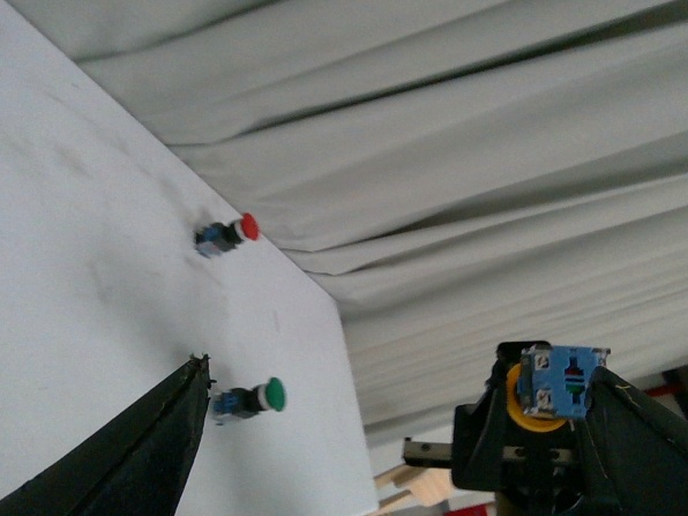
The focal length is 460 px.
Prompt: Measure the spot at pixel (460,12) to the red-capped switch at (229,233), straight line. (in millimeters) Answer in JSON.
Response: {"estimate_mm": 358}

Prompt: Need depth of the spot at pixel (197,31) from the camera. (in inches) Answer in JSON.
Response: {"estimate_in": 17.5}

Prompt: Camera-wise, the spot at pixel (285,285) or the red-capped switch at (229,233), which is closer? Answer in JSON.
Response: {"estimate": "red-capped switch at (229,233)"}

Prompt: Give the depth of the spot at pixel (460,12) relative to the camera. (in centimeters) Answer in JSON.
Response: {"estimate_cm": 44.9}

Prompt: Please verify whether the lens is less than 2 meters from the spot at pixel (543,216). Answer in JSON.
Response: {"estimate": true}

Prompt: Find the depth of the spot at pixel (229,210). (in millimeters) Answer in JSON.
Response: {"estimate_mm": 713}

